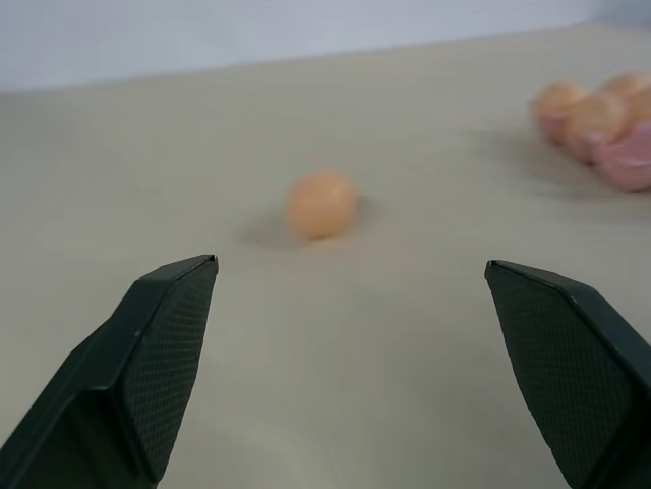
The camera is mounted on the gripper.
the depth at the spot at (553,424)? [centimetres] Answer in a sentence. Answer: Relative to the camera, the spot at (553,424) sits at a depth of 7.2 centimetres.
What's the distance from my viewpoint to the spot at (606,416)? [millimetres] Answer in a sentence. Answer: The z-distance from the camera to the spot at (606,416) is 60 millimetres.
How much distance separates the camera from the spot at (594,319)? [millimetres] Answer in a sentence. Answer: From where the picture was taken, the spot at (594,319) is about 66 millimetres away.
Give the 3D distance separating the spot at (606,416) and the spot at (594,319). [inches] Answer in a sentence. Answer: Between the spot at (606,416) and the spot at (594,319), the distance is 0.6 inches.
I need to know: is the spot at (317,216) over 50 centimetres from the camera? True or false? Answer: False
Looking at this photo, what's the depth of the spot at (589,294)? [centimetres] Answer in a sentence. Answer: The camera sees the spot at (589,294) at a depth of 7.2 centimetres.
